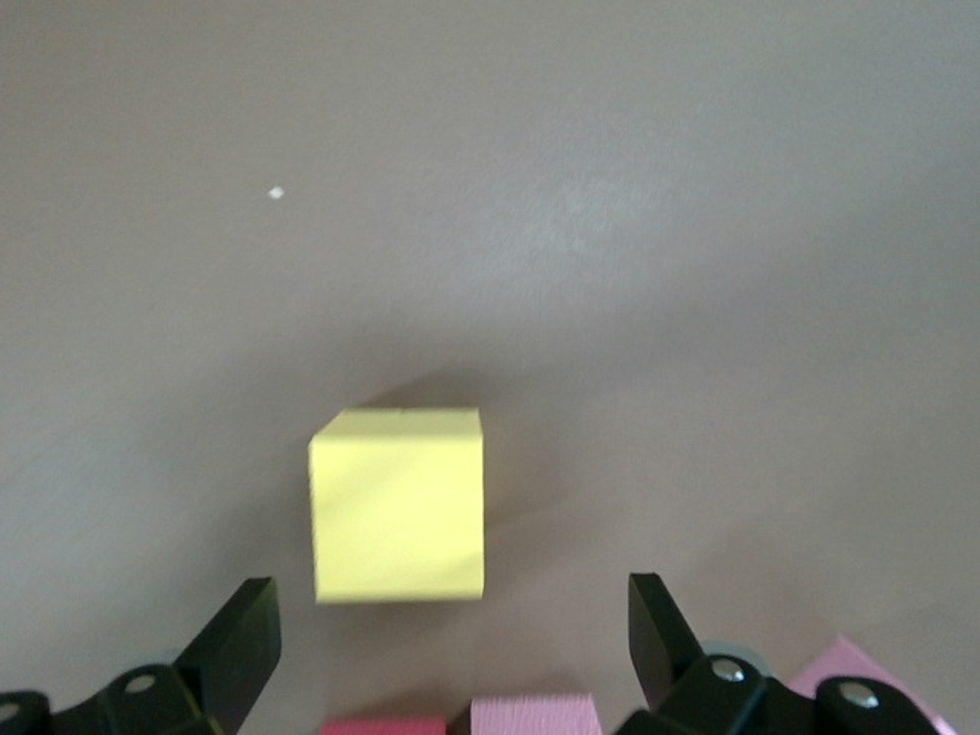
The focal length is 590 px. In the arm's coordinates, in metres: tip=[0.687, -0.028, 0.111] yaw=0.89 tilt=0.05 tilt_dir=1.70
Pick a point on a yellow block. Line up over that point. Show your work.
Yellow block: at (395, 473)
Spot straight below the gripper: (458, 513)
Offset right in the image ≈ -0.024 m
Offset up in the image ≈ 0.015 m
Image right, in the arm's axes = (cos(yaw), sin(yaw)) = (cos(0.89), sin(0.89)) = (0.629, 0.777)
Image up, in the arm's axes = (-sin(yaw), cos(yaw)) = (-0.777, 0.629)
Move = offset right × image right + offset up × image up = -0.024 × (0.629, 0.777) + 0.015 × (-0.777, 0.629) = (-0.027, -0.009) m
New position = tip + move = (0.687, -0.028) + (-0.027, -0.009) = (0.660, -0.037) m
Length of the move = √((-0.027)² + (-0.009)²) = 0.028 m
Lined up to begin with (within 0.02 m)? 0.028 ≥ 0.02, so no
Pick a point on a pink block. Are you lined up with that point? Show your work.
Pink block: at (842, 659)
Spot straight below the gripper: (458, 513)
Offset right in the image ≈ 0.184 m
Offset up in the image ≈ -0.093 m
Image right, in the arm's axes = (cos(yaw), sin(yaw)) = (cos(0.89), sin(0.89)) = (0.629, 0.777)
Image up, in the arm's axes = (-sin(yaw), cos(yaw)) = (-0.777, 0.629)
Move = offset right × image right + offset up × image up = 0.184 × (0.629, 0.777) + (-0.093) × (-0.777, 0.629) = (0.188, 0.084) m
New position = tip + move = (0.687, -0.028) + (0.188, 0.084) = (0.875, 0.056) m
Length of the move = √(0.188² + 0.084²) = 0.206 m
Lined up (within 0.02 m)? 0.206 ≥ 0.02, so no
